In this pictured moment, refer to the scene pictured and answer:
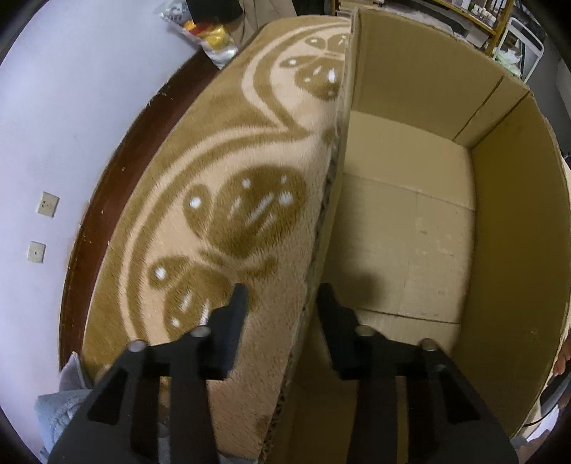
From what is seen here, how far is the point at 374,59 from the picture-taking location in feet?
0.353

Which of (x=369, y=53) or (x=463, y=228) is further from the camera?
(x=463, y=228)

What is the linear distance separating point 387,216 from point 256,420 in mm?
209

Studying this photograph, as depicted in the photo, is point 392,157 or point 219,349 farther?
point 392,157

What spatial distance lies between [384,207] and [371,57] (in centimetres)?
11.5

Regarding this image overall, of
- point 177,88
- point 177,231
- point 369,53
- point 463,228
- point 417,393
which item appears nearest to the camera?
point 417,393

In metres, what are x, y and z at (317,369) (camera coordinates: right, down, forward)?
(0.026, 0.102, 0.141)

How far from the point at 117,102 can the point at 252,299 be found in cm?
97.2

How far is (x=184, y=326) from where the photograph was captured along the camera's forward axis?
0.175 metres

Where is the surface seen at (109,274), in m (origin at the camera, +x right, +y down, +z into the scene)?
(-0.205, 0.049, 0.199)

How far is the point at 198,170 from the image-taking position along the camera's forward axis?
0.205m

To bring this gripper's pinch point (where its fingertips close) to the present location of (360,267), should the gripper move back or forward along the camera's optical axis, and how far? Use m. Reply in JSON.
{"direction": "forward", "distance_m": 0.023}

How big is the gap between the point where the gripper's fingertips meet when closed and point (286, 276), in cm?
3.8

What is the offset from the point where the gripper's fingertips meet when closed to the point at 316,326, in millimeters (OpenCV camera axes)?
(25, 32, 17)

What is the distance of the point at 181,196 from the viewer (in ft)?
0.661

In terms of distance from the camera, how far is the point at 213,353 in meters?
0.070

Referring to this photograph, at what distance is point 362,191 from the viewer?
6.41 inches

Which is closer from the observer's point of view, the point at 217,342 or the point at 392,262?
the point at 217,342

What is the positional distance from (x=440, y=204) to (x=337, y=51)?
0.240 meters

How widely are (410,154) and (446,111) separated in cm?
5.6

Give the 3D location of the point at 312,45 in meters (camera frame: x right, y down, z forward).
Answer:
(0.043, -0.274, 0.231)

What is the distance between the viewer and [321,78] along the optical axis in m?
0.207

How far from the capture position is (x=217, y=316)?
88 mm

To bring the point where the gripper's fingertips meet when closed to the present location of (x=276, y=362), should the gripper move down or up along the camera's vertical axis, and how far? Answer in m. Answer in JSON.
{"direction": "down", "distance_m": 0.068}

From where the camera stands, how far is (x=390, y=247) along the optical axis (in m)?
0.152

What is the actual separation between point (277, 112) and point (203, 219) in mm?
132

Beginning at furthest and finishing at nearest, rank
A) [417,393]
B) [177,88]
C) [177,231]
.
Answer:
[177,88] → [177,231] → [417,393]
